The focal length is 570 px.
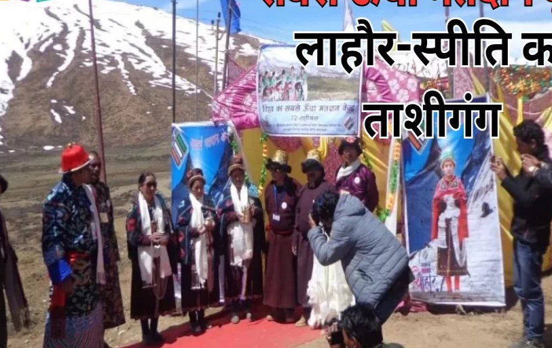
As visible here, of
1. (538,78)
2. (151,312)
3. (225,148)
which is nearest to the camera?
(151,312)

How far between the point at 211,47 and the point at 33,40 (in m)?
19.9

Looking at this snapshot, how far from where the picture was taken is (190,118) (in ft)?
125

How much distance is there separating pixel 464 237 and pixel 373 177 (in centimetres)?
108

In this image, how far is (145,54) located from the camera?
189ft

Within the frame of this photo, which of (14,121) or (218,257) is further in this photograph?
(14,121)

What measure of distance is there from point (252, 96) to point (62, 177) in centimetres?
237

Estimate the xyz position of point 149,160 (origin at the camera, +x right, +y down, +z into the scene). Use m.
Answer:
(-5.57, -0.58, 25.05)

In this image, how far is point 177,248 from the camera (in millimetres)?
5048

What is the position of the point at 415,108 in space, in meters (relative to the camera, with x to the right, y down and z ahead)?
(1.28, -0.60, 5.25)

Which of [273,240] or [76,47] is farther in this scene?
[76,47]

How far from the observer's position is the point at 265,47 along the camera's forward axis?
5737 mm

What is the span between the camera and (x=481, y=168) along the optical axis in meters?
5.30

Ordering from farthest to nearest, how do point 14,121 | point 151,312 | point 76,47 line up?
point 76,47 > point 14,121 > point 151,312

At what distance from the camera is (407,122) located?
17.5 ft

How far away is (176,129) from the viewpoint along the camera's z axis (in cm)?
625

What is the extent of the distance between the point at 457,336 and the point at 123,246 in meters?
5.88

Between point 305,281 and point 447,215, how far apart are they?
1.47 m

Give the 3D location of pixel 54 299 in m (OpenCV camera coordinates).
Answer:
(-1.50, 0.85, 3.85)

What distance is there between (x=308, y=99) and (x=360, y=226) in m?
2.63

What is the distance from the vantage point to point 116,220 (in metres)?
11.8

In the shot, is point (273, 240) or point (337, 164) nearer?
point (273, 240)

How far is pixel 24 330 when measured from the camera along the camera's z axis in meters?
5.69
